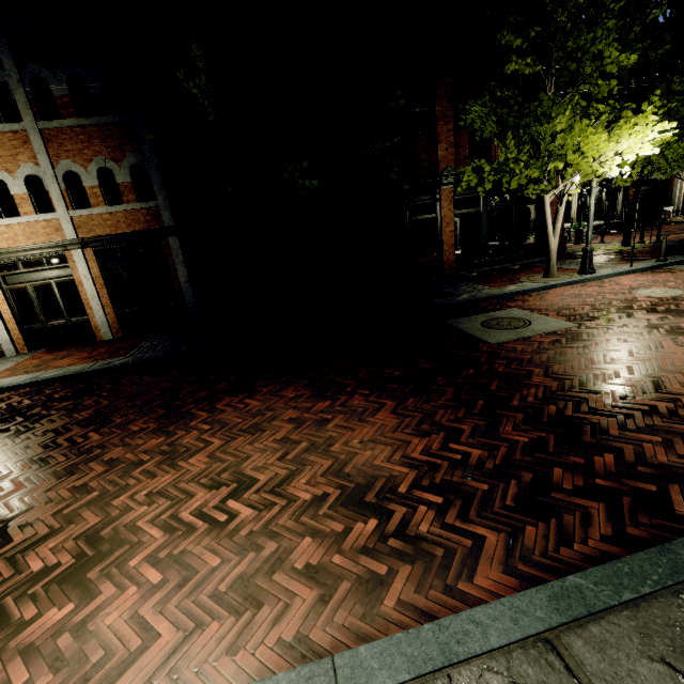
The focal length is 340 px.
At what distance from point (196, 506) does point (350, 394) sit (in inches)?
108

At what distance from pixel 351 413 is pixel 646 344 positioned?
5.24 meters

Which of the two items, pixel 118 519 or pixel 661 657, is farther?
pixel 118 519

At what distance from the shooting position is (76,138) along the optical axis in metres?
10.5

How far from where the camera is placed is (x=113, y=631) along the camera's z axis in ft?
8.23

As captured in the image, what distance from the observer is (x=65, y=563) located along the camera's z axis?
10.3 feet

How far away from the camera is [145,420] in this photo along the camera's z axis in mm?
5754

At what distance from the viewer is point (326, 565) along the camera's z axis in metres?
2.77

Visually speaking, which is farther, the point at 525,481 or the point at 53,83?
the point at 53,83

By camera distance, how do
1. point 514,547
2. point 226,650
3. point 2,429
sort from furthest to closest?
point 2,429 > point 514,547 > point 226,650

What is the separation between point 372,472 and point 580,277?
1072 centimetres

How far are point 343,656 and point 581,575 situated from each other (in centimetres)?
163

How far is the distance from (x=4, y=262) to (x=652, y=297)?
18669 mm

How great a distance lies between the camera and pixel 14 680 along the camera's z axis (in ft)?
7.50

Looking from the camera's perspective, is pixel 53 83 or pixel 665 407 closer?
pixel 665 407

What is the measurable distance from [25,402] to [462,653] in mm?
9355

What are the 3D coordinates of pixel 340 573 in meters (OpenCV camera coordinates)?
(-0.01, 1.82, 2.69)

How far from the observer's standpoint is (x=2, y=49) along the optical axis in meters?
9.52

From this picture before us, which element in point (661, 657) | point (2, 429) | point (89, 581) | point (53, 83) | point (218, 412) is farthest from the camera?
point (53, 83)

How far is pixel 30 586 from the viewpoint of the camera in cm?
297

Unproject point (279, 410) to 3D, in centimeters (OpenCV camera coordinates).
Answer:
(-99, 109, 542)

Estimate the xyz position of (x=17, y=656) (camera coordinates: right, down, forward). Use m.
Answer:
(-2.30, 2.24, 2.43)

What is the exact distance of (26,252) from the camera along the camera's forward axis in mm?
10938
